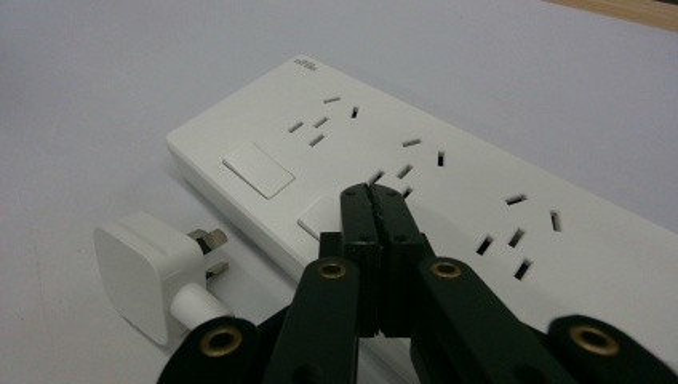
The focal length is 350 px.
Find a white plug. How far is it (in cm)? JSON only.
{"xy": [151, 260], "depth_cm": 9.8}
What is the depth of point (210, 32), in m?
0.257
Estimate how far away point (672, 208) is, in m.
0.144
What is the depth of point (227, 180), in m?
0.133
